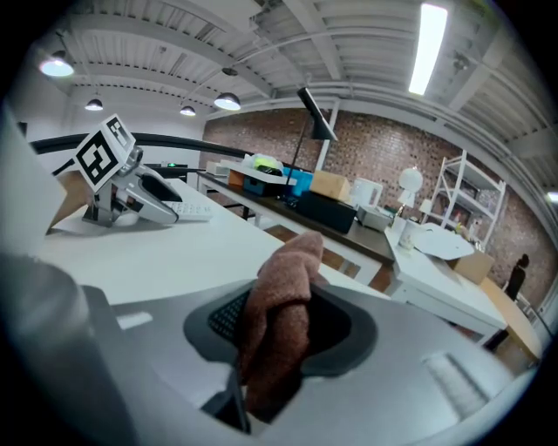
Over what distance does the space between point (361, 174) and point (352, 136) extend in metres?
0.73

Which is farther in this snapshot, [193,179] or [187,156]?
[193,179]

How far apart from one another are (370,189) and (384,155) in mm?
1745

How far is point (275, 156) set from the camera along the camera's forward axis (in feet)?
9.83

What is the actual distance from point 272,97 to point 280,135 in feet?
3.79

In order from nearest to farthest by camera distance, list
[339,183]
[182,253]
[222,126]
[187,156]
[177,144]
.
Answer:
1. [182,253]
2. [339,183]
3. [177,144]
4. [222,126]
5. [187,156]

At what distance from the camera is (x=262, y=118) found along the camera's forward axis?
3012 millimetres

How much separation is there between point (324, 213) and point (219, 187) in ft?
1.95

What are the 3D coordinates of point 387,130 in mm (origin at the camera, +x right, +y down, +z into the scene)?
(1826, -1496, 1631)

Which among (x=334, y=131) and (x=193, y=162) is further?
(x=193, y=162)

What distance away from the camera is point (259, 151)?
324.9 centimetres

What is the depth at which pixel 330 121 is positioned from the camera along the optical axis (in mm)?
2045

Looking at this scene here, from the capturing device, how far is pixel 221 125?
403.6 centimetres

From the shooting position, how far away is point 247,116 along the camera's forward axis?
3.29 m

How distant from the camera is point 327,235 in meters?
0.40

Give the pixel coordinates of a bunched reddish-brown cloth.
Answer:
(281, 318)

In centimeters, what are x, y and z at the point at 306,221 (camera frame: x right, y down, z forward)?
(8.4, 1.4, 42.7)

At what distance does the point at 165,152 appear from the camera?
3884 millimetres
